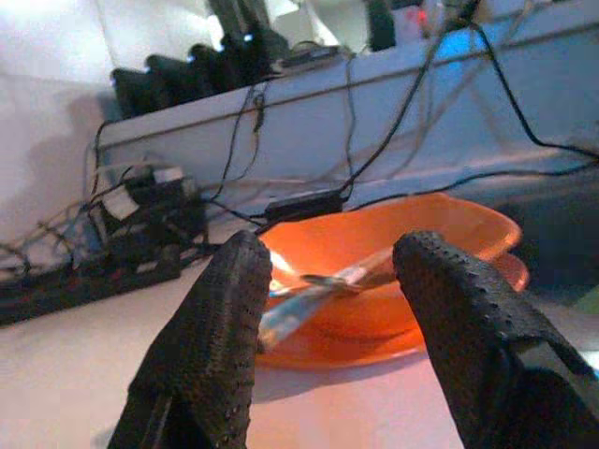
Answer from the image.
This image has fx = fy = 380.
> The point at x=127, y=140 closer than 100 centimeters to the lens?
Yes
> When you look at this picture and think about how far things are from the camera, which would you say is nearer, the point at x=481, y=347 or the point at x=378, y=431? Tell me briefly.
The point at x=481, y=347 is nearer.
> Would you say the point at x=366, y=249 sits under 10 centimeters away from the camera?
No
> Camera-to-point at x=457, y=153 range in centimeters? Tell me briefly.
Its depth is about 61 centimeters.
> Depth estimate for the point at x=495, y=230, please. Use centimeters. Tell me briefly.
The point at x=495, y=230 sits about 25 centimeters away.
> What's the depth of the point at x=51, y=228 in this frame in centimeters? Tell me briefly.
65 centimeters.
